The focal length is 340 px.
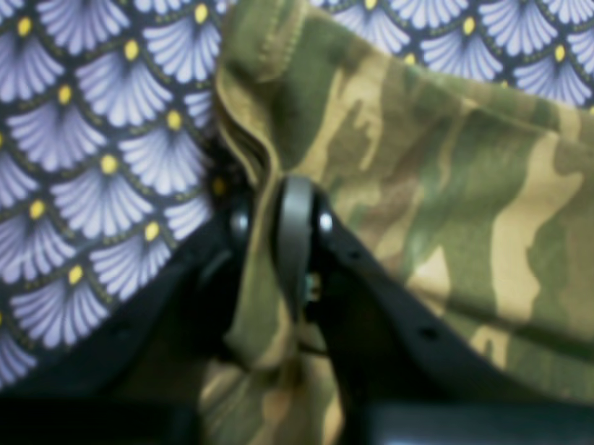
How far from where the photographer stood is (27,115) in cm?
10.7

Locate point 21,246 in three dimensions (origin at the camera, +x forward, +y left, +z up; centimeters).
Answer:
(10.8, 9.5, -0.8)

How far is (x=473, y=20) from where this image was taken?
13.2 cm

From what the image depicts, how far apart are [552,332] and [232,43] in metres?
0.147

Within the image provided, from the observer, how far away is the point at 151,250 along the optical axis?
11.5 centimetres

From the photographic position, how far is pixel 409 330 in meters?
0.064

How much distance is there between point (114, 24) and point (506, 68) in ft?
0.475

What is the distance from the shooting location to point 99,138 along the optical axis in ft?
0.364

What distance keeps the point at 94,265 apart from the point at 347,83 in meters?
0.105

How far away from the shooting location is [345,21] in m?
0.125

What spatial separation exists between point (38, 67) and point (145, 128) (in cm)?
4.1

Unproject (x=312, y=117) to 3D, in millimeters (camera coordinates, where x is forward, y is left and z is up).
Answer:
(110, -5, 34)

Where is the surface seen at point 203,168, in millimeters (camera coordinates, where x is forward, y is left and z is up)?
(117, 33, 19)

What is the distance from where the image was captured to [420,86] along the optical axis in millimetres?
112

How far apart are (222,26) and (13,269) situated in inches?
4.37

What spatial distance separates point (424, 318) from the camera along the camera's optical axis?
67 millimetres

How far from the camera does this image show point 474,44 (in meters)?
0.133

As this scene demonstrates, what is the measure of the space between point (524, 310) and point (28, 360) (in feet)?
0.567
